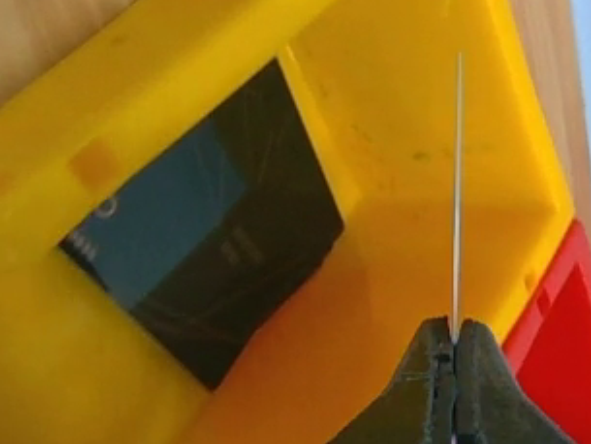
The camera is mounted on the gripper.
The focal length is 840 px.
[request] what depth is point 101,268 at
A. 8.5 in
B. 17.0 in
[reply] A. 8.5 in
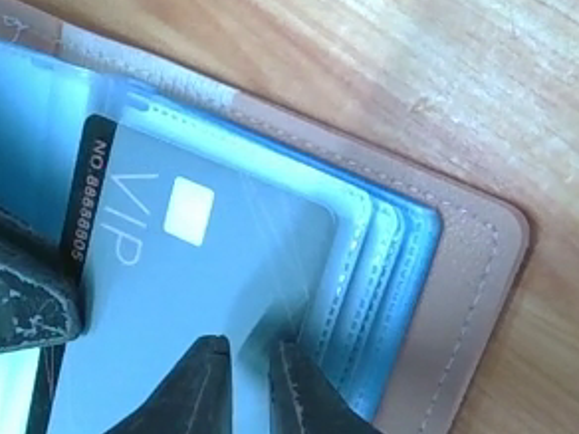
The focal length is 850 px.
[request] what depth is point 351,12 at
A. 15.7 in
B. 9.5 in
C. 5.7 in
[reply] C. 5.7 in
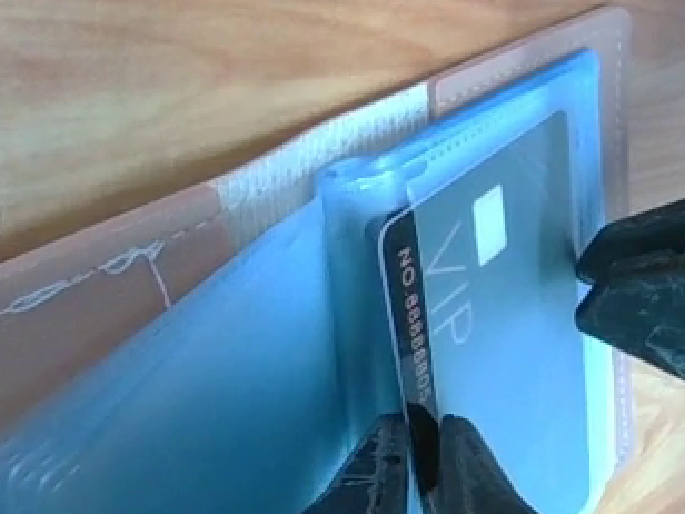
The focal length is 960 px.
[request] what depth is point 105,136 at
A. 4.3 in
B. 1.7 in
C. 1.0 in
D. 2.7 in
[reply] A. 4.3 in
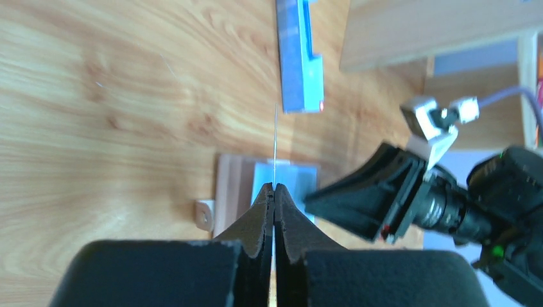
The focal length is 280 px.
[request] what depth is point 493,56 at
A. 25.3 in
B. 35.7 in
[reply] A. 25.3 in
